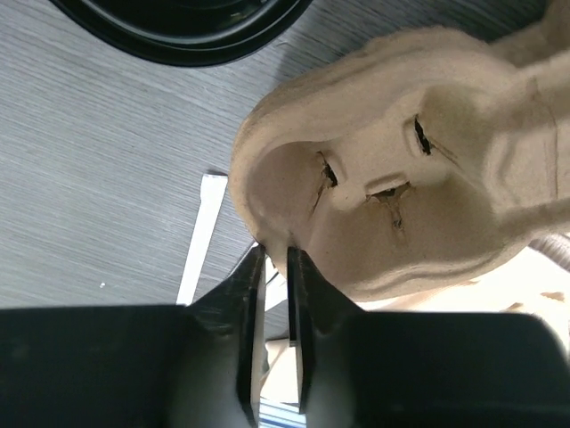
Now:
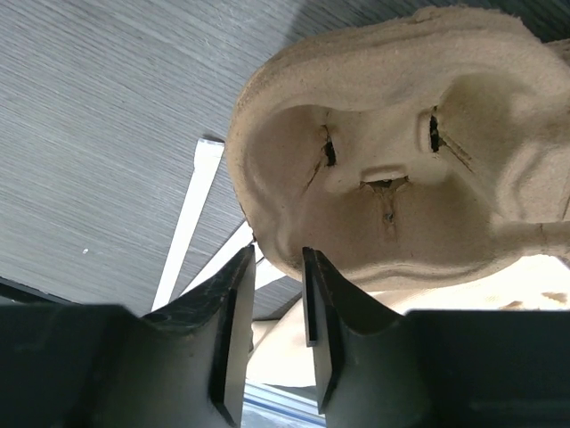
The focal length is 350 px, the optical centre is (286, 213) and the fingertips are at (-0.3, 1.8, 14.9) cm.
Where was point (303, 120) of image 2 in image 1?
[297, 151]
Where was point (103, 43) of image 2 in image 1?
[112, 97]
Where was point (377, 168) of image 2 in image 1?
[378, 180]
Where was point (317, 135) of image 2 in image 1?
[314, 162]
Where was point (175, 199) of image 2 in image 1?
[185, 230]
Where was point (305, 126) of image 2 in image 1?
[301, 156]
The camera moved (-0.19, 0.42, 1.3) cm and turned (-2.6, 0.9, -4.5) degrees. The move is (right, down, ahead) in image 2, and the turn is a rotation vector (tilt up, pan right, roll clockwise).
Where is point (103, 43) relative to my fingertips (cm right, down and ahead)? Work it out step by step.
Same point in image 1: (112, 97)
Lens distortion: small
Corrected for the turn = (112, 97) rotated by (2.6, -0.9, 4.5) degrees = (113, 64)
Disparity in y = 64 − 43 = 21 px
Pixels from centre = 64 − 213 = -149 px
Depth = (focal length × move down − pixels from centre × move ahead) / disparity = (350 × 0.42 − (-149) × 1.3) / 21 = (147 − (-193.7)) / 21 = 340.7 / 21 = 16.2 cm
Right of the camera ≈ -8.6 cm
Down from the camera ≈ -8.0 cm
From the fingertips = (right, down, depth) − fingertips = (-8.6, -8.0, 16.2) − (-0.3, 1.8, 14.9) = (-8.3, -9.8, 1.3) cm
Between the fingers? no
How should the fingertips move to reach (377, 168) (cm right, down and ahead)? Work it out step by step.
Same point in image 1: (378, 180)
Lens distortion: small
Corrected for the turn = (378, 180) rotated by (2.6, -0.9, 4.5) degrees = (376, 171)
Disparity in y = 171 − 168 = 3 px, too small to triangulate
Depth ≈ 15.4 cm
Right of the camera = (x − centre x) × depth / focal length = (377 − 286) × 15.4 / 350 = 4.0 cm
Down from the camera = (y − centre y) × depth / focal length = (168 − 213) × 15.4 / 350 = -2.0 cm
From the fingertips = (right, down, depth) − fingertips = (4.0, -2.0, 15.4) − (-0.3, 1.8, 14.9) = (4.3, -3.8, 0.5) cm
Between the fingers? no
